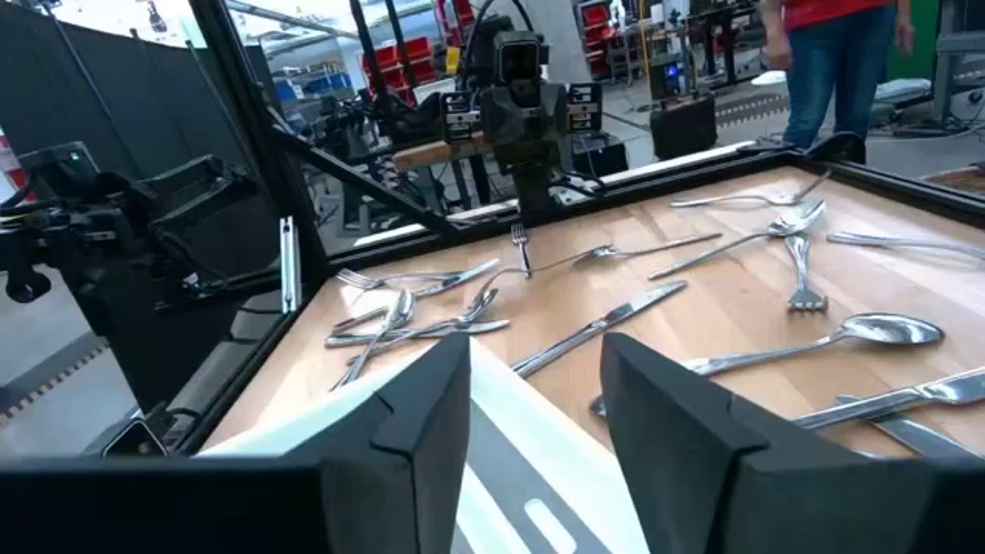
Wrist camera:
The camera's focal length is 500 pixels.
Forward distance along the gripper's axis, fingertips to the spoon at (878, 328)? Give it in metres. -> 0.212 metres
The spoon at (878, 328), left or right of the fingertips, and how much? Give it in metres. -> right by 0.256 metres
Report the knife at (525, 368)'s offset above or below the gripper's aim line in the gripper's frame. Give it in metres. -> down by 0.155 metres
